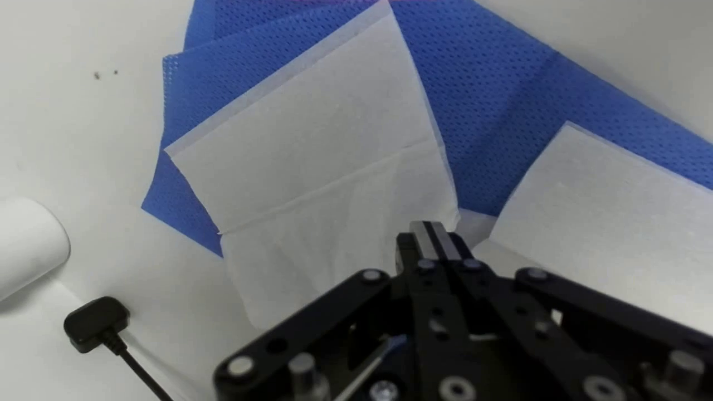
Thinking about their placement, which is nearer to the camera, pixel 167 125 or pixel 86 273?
pixel 167 125

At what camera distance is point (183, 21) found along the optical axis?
23.6 cm

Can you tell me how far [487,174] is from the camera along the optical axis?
21.9cm

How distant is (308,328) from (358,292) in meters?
0.020

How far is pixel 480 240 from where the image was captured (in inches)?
8.97

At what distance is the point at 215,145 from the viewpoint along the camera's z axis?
0.261 m

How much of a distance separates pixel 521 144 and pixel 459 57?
5.8 cm

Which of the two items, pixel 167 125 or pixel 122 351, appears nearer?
pixel 167 125

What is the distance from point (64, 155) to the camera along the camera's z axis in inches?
12.65

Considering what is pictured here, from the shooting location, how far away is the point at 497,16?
184mm

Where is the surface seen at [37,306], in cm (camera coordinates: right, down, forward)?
(-31.8, 10.8, 38.8)

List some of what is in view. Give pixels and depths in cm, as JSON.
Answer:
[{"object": "black plug", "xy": [97, 323], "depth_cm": 37.0}]

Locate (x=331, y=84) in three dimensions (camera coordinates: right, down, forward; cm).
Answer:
(-1.1, -6.5, 21.6)

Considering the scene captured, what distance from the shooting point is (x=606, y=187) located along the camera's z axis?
201 mm

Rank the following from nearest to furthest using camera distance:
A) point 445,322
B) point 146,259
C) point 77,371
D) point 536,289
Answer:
point 445,322 < point 536,289 < point 146,259 < point 77,371

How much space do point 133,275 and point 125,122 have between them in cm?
16.2

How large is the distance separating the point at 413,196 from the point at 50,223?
0.344 m

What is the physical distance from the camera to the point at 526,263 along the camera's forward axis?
0.227 meters
